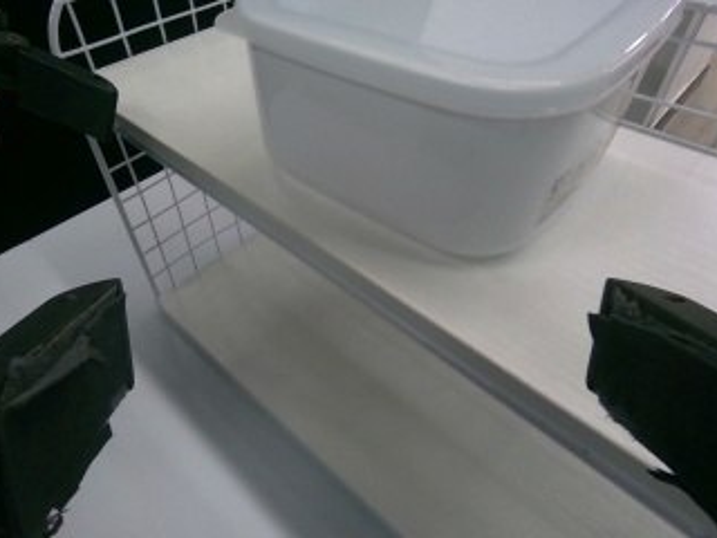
Please report the distance between the lens and the container at pixel (447, 110). Use cm. Digits only. -> 13.1
Taking the shelf board at pixel (514, 303) as the closer one, how much farther is pixel (440, 453)? Use cm. Digits only. -> 15.4
Tell me how far into the scene pixel (610, 39) sits, measured from the camera. Use cm. Digits only. -> 13.4
Estimate the camera's range to pixel (673, 317). Use cm. Digits only. -> 7.9
Would you say pixel (355, 379) or pixel (592, 167) is farther from the camera? -> pixel (355, 379)
At what distance from the camera does pixel (406, 158) appear? Use cm. Digits only. -> 15.1
Estimate depth: pixel (684, 252). Use cm. Digits only. -> 17.5
